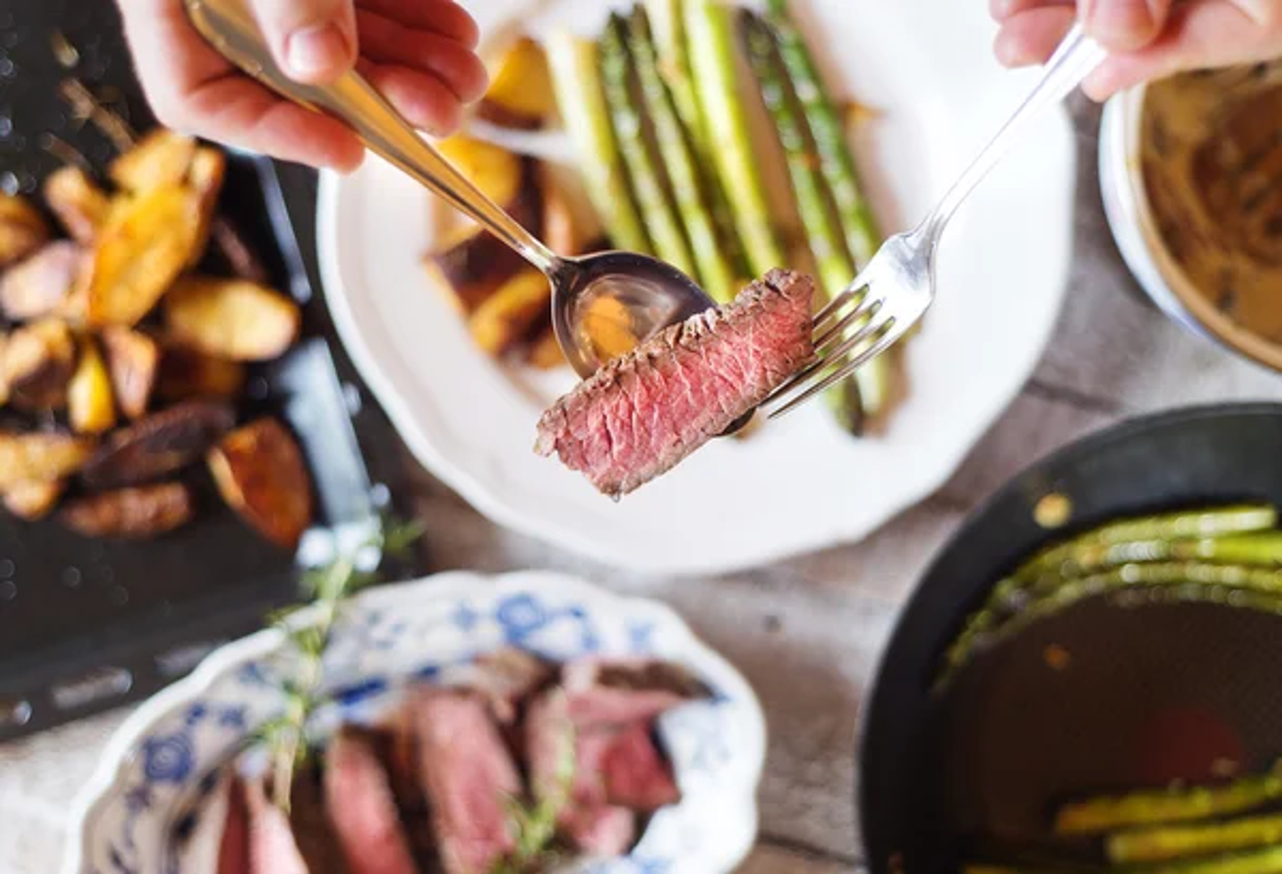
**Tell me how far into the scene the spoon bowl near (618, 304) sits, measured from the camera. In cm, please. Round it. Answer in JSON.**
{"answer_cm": 53}

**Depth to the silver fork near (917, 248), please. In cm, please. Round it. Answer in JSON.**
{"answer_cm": 51}

